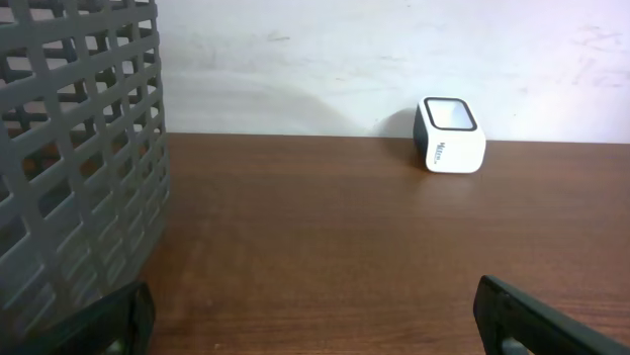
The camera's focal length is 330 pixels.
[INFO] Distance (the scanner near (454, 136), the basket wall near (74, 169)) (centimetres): 46.6
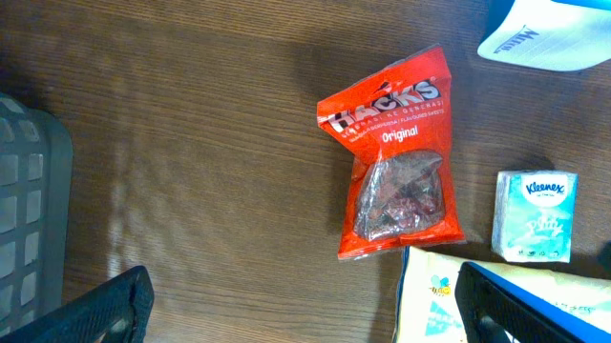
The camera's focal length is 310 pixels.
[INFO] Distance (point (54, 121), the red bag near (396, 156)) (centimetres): 31.0
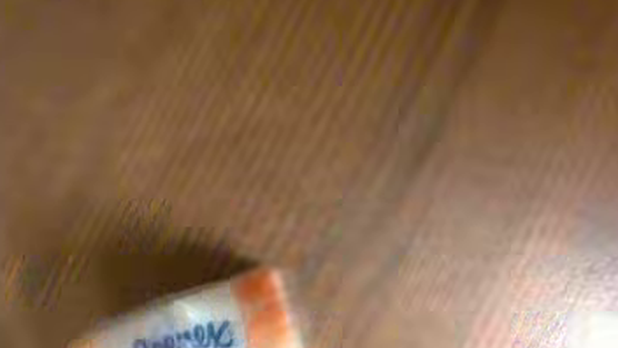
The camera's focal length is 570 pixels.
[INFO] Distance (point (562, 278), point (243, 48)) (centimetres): 11.2
